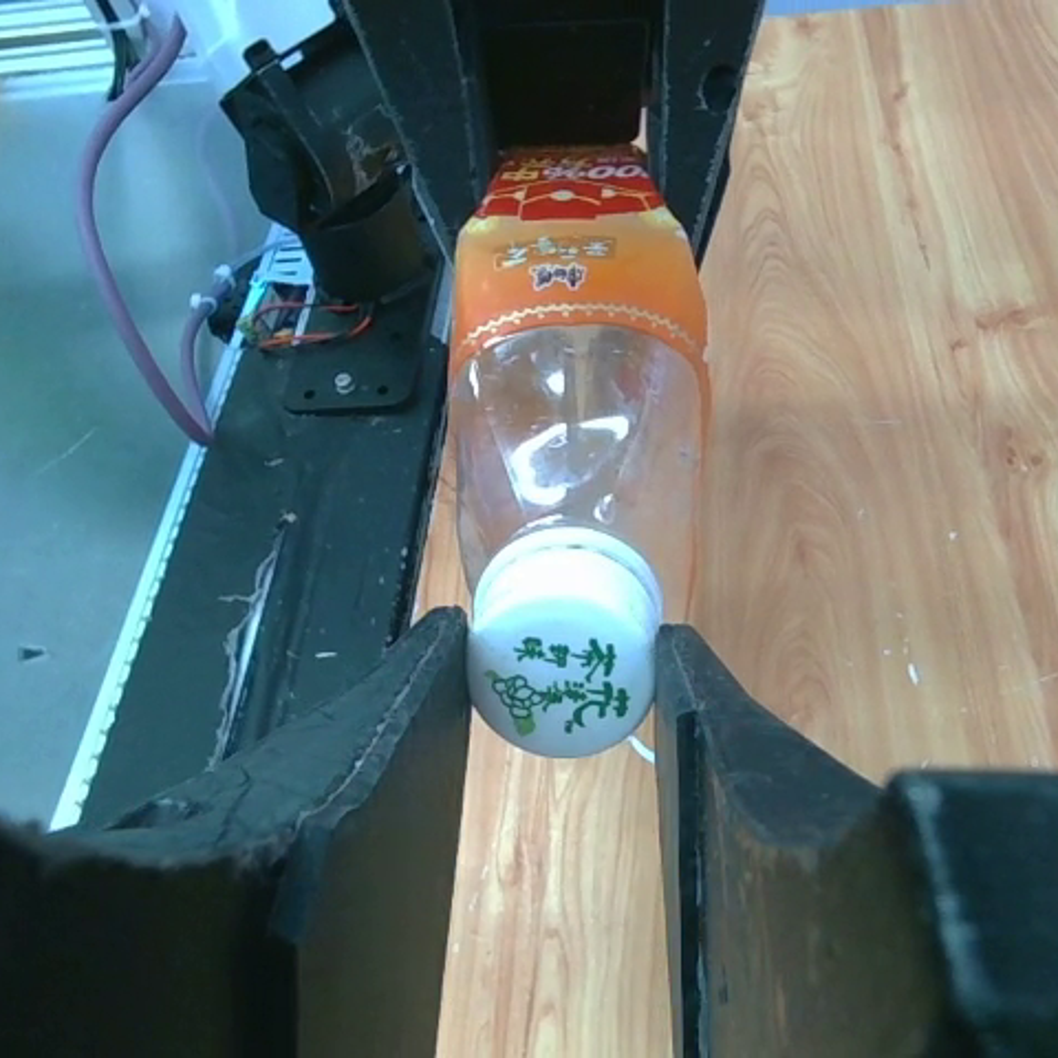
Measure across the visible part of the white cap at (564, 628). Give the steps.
True span ≈ 3.5 cm
Edge pixels: (553, 754), (574, 528)
Span in the image = √((574 − 553)² + (754 − 528)²) = 227 px
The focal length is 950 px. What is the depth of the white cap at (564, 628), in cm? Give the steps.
Distance from the camera = focal length × true span / span in the image = 950 × 3.5 / 227 = 14.6 cm
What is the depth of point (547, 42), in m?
0.20
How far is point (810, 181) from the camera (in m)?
0.56
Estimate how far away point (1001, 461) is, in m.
0.43
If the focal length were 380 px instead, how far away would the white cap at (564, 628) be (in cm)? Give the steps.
Distance from the camera = focal length × true span / span in the image = 380 × 3.5 / 227 = 5.9 cm
